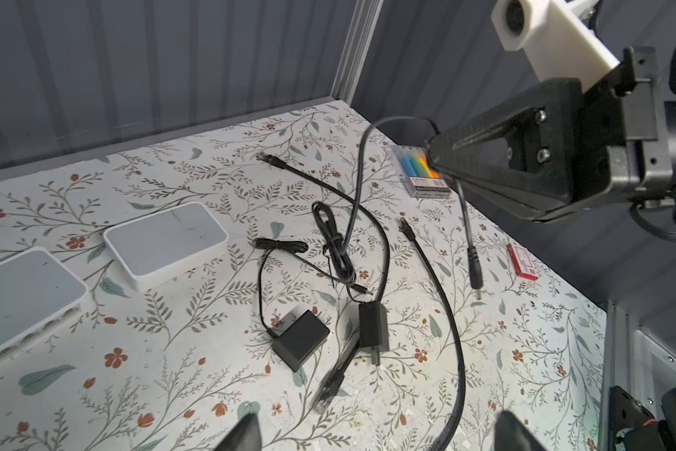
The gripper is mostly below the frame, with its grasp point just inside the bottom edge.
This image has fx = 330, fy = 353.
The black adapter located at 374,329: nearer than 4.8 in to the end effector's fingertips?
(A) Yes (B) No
B
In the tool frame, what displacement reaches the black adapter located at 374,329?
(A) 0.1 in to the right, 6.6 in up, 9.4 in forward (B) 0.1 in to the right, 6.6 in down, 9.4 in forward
B
